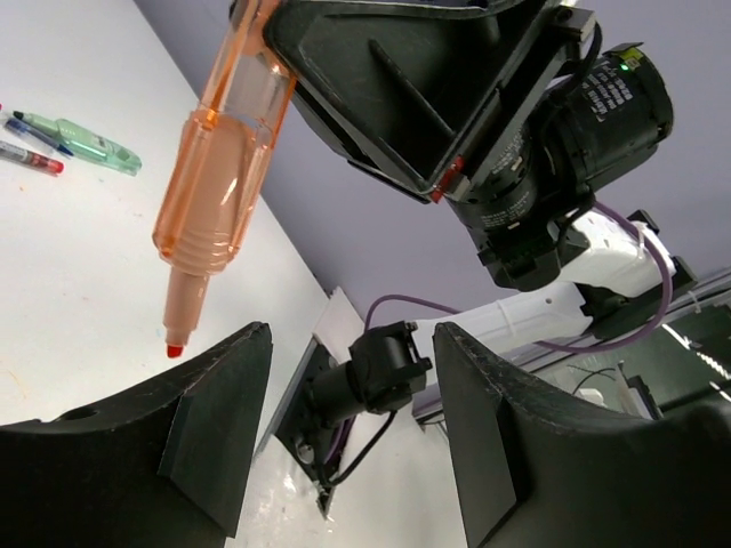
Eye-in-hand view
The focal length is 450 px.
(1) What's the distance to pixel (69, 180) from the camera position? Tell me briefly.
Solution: Pixel (69, 180) is at a depth of 14.4in.
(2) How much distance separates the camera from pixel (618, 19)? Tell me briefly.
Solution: Pixel (618, 19) has a depth from the camera of 24.1in.
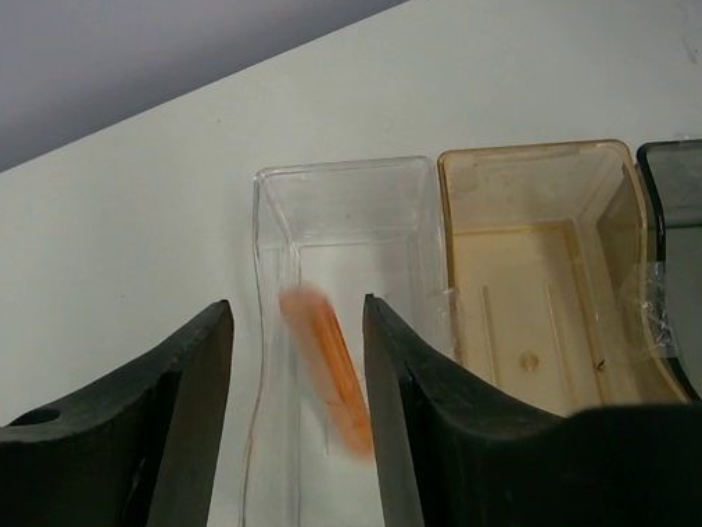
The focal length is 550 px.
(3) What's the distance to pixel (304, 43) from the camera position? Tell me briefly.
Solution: Pixel (304, 43) is at a depth of 13.9in.
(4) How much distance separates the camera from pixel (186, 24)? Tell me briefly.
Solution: Pixel (186, 24) has a depth from the camera of 13.2in.
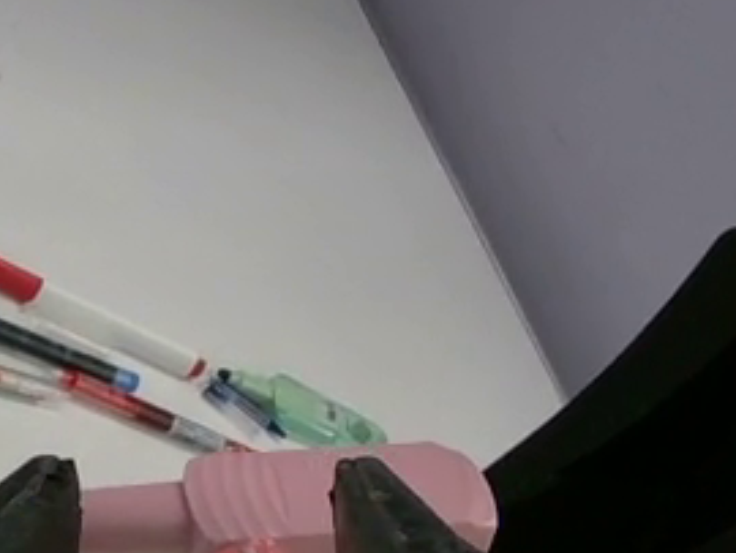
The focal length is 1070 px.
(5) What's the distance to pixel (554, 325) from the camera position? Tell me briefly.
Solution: Pixel (554, 325) is at a depth of 33.8in.
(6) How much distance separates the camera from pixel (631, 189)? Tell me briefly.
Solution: Pixel (631, 189) has a depth from the camera of 32.5in.
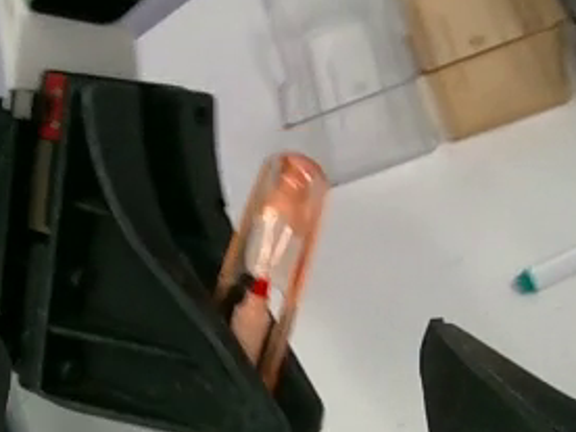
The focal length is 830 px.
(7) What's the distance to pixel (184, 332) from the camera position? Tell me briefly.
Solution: Pixel (184, 332) is at a depth of 9.3in.
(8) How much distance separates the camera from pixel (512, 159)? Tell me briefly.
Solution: Pixel (512, 159) has a depth from the camera of 18.8in.
